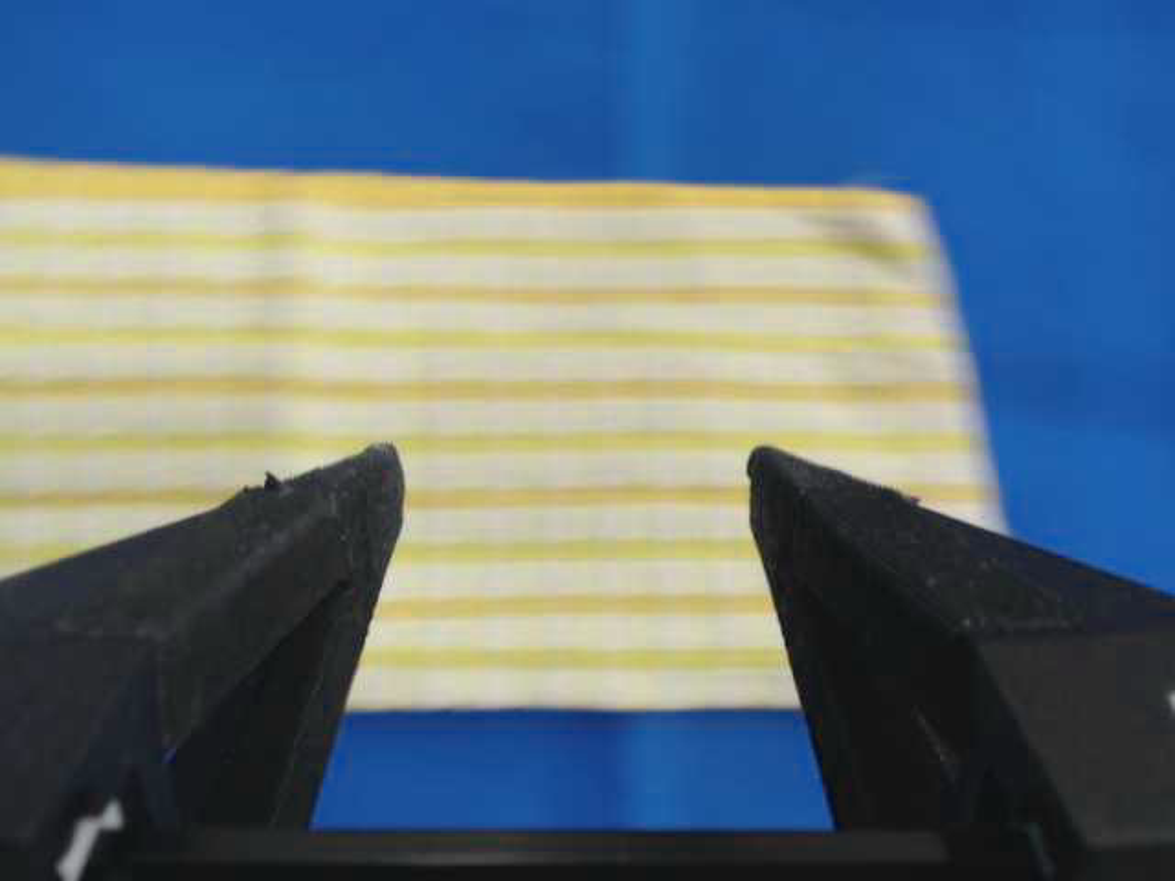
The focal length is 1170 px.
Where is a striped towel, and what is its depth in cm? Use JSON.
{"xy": [553, 331], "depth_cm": 29.3}
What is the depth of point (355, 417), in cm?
28.2
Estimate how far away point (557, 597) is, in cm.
27.5
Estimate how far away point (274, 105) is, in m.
0.305
